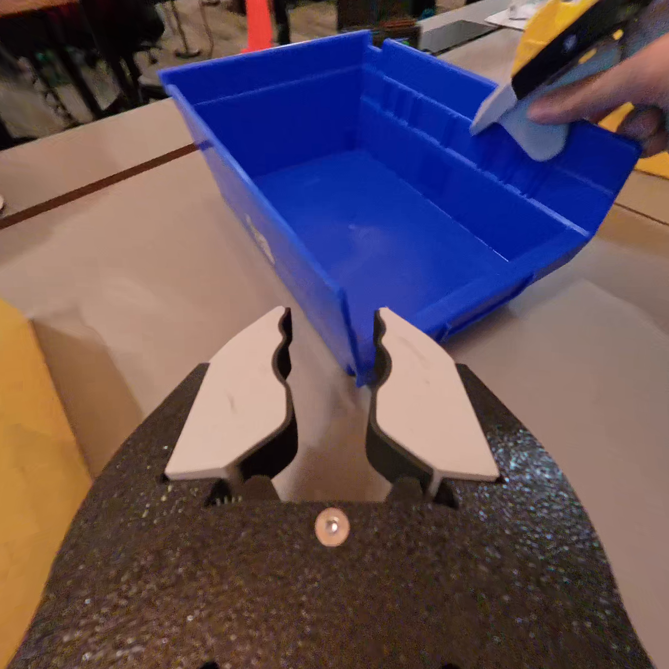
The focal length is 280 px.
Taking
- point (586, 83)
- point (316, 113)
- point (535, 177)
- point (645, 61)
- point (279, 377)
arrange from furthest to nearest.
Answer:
point (316, 113) → point (535, 177) → point (586, 83) → point (645, 61) → point (279, 377)

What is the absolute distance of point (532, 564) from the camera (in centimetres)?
4.5

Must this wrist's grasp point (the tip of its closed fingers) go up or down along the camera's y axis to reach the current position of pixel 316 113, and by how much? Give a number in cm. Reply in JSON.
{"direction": "up", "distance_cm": 23.2}

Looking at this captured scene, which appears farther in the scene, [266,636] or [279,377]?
[279,377]

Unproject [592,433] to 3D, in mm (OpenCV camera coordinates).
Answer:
(166, 64, 180)

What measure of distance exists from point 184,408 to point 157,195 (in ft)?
1.10

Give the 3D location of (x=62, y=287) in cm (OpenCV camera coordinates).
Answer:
(-23.8, -4.1, 24.5)

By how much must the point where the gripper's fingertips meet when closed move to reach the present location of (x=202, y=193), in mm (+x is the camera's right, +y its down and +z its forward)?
(-149, -149, 174)

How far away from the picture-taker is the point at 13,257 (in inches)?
10.41

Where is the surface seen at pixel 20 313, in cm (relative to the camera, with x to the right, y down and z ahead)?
(-23.7, -1.6, 21.2)

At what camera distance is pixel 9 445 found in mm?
127

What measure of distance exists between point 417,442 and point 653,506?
0.653 ft

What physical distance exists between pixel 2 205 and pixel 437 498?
48.2 cm

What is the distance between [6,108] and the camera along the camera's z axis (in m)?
2.05

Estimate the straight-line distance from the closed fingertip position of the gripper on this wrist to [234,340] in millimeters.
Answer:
56

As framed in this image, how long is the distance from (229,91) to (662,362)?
42.0 centimetres

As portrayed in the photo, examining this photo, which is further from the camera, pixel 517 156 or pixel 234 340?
pixel 517 156

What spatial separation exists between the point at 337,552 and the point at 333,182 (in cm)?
34.4

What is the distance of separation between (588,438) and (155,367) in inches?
11.69

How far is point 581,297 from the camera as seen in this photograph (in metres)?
0.24

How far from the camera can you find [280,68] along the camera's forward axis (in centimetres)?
26.8

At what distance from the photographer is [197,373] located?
87 mm

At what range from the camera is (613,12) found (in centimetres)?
13.0

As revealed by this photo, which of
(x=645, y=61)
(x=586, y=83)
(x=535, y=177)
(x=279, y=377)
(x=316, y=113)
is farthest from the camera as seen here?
(x=316, y=113)

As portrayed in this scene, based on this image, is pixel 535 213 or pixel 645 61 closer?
pixel 645 61

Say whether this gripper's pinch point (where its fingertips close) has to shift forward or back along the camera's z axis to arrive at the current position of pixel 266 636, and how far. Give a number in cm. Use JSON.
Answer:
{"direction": "back", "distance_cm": 10.5}

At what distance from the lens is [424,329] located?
16.0 cm
